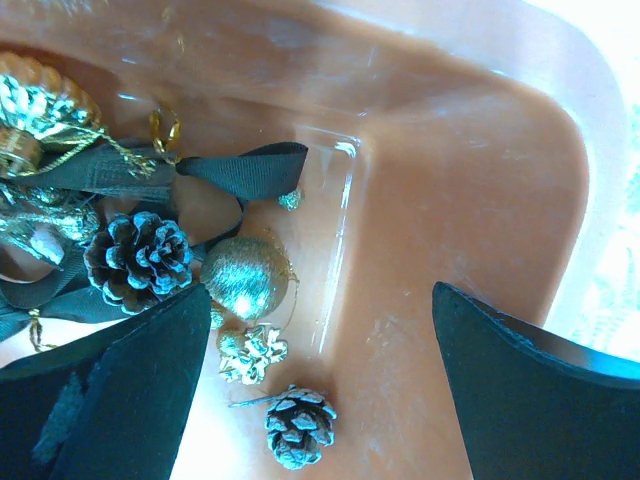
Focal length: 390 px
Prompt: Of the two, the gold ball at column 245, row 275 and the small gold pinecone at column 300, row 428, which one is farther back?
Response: The small gold pinecone

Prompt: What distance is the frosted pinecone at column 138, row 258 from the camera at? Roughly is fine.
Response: 153 millimetres

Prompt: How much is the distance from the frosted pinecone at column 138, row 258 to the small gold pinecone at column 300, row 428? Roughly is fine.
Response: 119 millimetres

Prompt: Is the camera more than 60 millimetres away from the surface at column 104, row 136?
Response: Yes

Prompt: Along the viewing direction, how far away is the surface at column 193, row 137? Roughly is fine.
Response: 162 millimetres

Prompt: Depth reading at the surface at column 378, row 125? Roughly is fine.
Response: 173 millimetres

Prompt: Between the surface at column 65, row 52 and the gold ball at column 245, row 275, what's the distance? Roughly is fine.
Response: 104 millimetres

